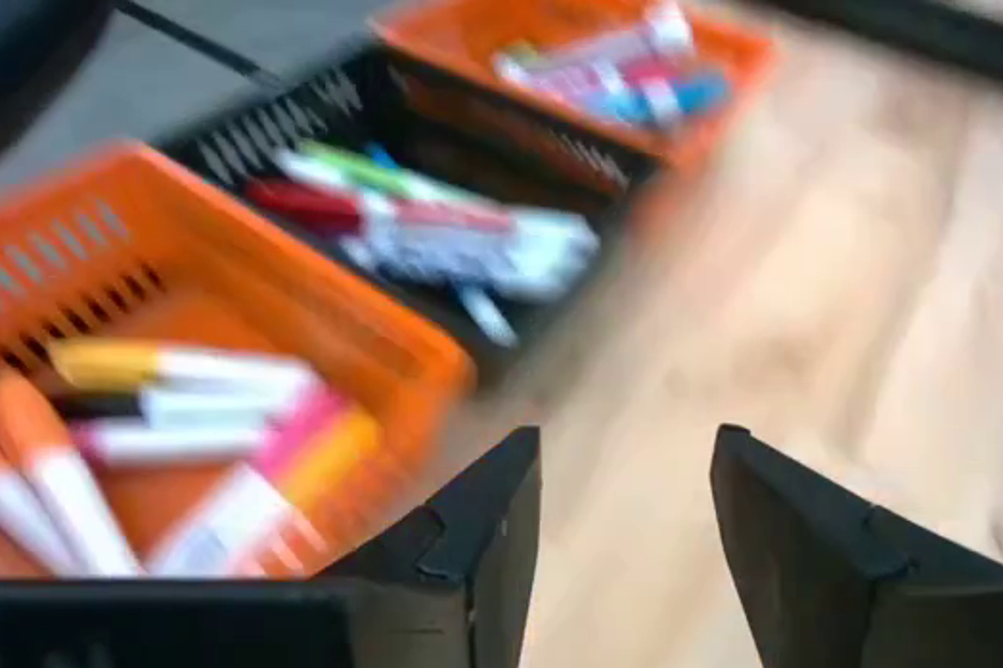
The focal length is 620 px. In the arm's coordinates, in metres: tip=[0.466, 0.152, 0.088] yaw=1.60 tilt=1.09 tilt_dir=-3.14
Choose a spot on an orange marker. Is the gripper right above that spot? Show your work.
Orange marker: pixel (23, 422)
Where the gripper would land: (597, 634)
Error right in the image ≈ -0.169 m
Error up in the image ≈ 0.046 m
Image right, in the arm's axes = (cos(yaw), sin(yaw)) = (cos(1.60), sin(1.60)) = (-0.029, 1.000)
Image up, in the arm's axes = (-sin(yaw), cos(yaw)) = (-1.000, -0.029)
Move = error right · image right + error up · image up = -0.169 · (-0.029, 1.000) + 0.046 · (-1.000, -0.029) = (-0.041, -0.170) m
New position = tip + move = (0.466, 0.152) + (-0.041, -0.170) = (0.425, -0.018) m
Distance to move = √((-0.041)² + (-0.170)²) = 0.175 m
Lined up (within 0.02 m)? 0.175 ≥ 0.02, so no
